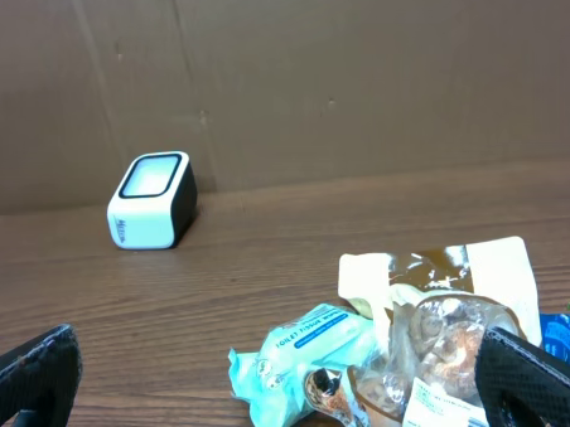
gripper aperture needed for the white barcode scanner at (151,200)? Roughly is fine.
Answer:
11 cm.
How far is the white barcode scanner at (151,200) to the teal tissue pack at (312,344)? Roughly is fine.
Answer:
30 cm.
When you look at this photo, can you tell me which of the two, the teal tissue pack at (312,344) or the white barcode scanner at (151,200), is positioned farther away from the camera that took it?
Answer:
The white barcode scanner.
